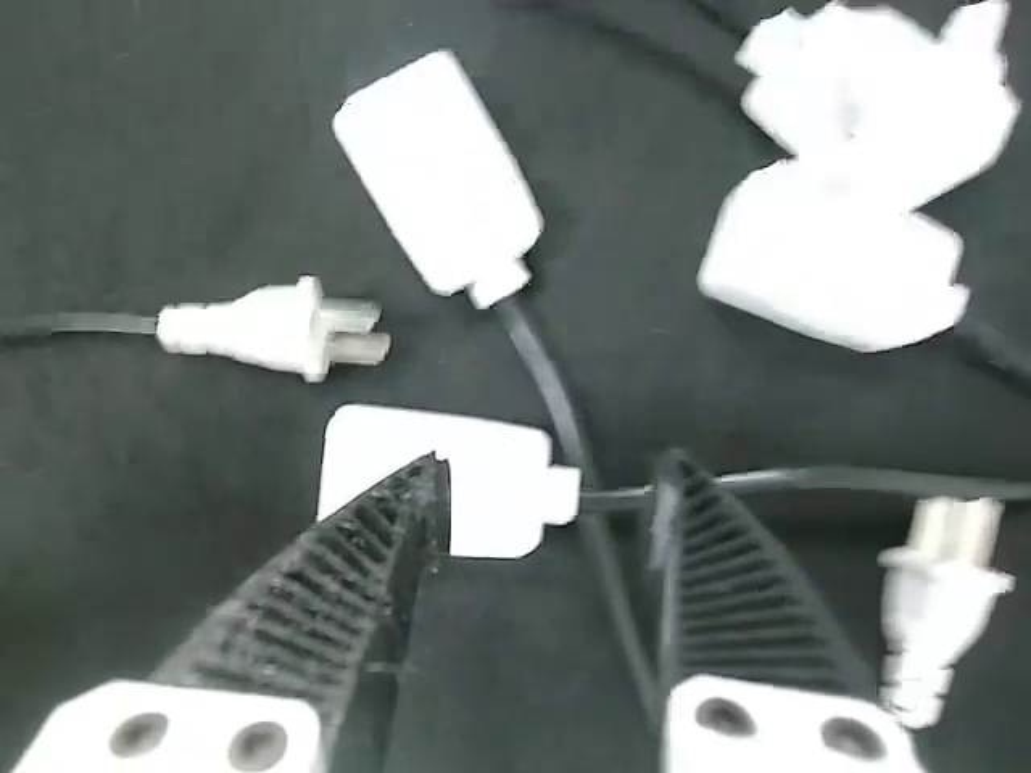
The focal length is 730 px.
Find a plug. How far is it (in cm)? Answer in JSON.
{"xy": [277, 329], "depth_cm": 16.7}
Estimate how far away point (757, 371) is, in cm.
18.4
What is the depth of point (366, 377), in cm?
18.5
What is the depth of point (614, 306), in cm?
18.5
